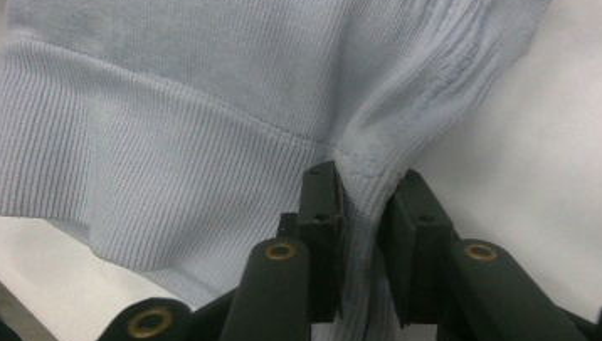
camera-to-point at (377, 219) distance:
4 in.
sensor-to-point at (26, 158) distance:
5 in.
the point at (377, 219) to the point at (74, 73) straight line:
5 in.
camera depth of the point at (325, 93):
5 in.
the point at (36, 42) depth:
5 in.
camera depth of the point at (74, 73):
5 in.
the point at (227, 88) observed depth:
5 in.
